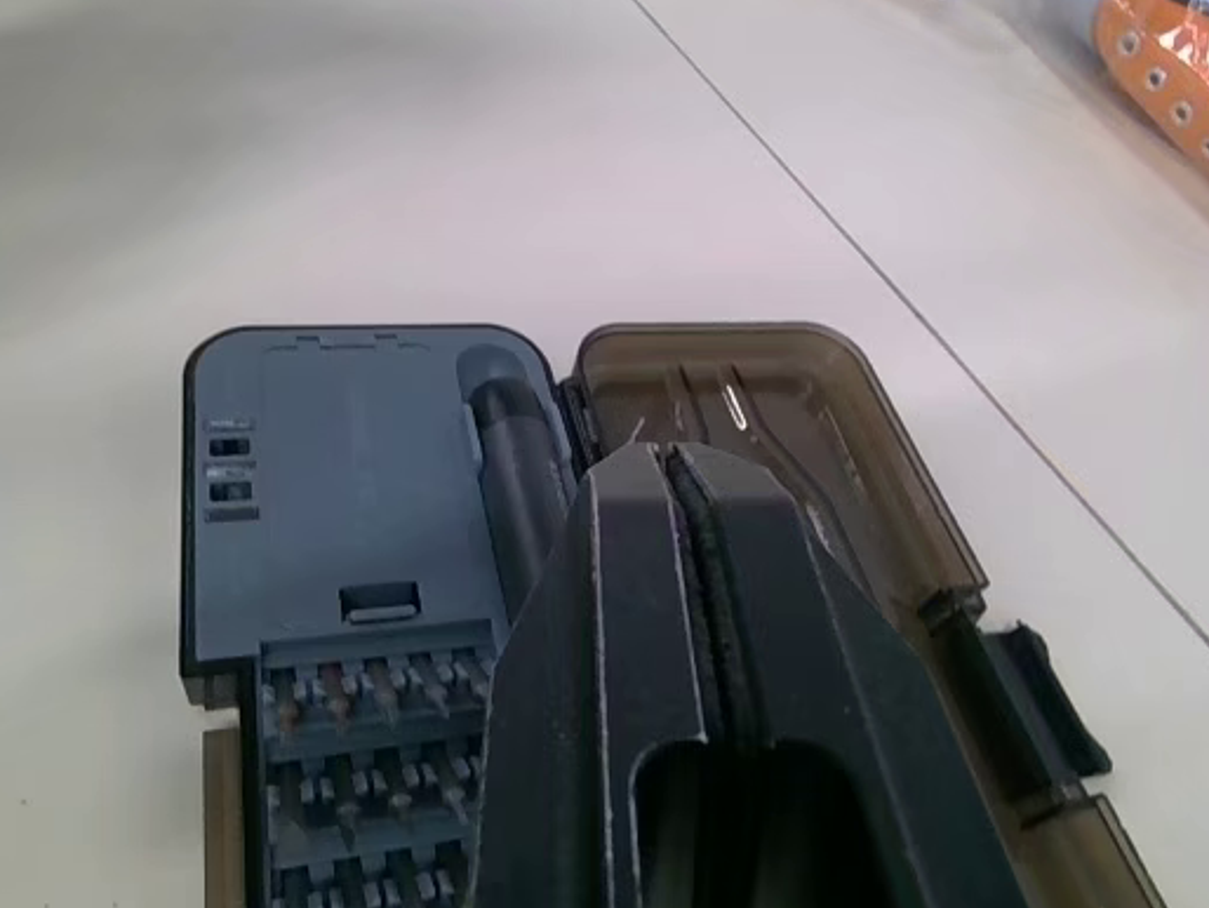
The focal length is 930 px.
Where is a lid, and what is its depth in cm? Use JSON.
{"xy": [779, 419], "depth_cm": 23.6}
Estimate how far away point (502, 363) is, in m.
0.214
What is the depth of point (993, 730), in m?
0.197
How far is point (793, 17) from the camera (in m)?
0.416
